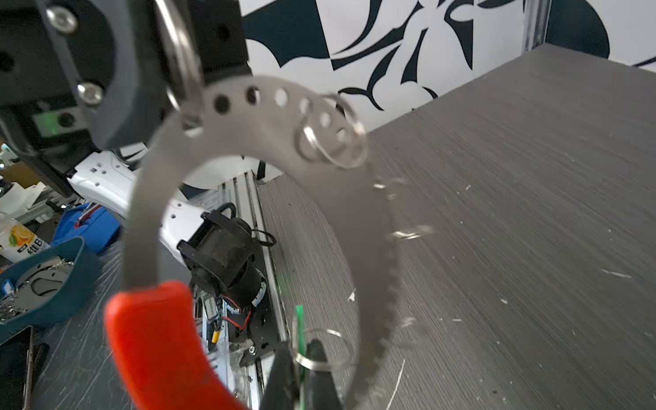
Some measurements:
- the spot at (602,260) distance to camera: 14.9 in
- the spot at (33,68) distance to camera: 3.7 in
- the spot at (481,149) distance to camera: 21.3 in
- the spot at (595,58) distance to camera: 24.2 in
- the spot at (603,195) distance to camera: 16.9 in
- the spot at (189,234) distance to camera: 14.4 in
